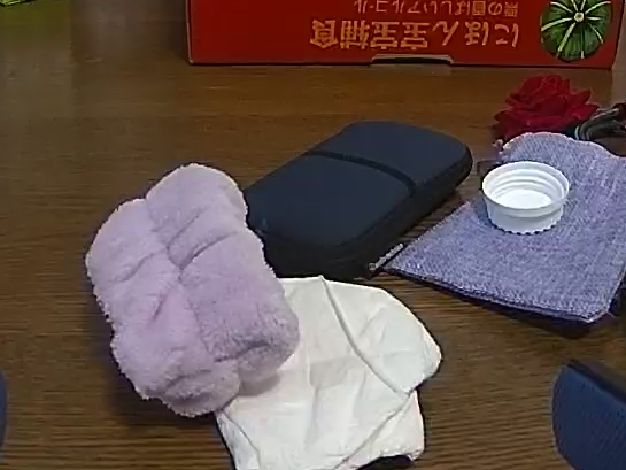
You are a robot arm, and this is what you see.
<question>Not the length, the width: how wide is the fluffy lilac towel @ (199, 314)?</question>
<answer>5.2 cm.</answer>
<question>Depth-wise, which is further back, the fluffy lilac towel @ (199, 314) or the navy case?</question>
<answer>The navy case.</answer>
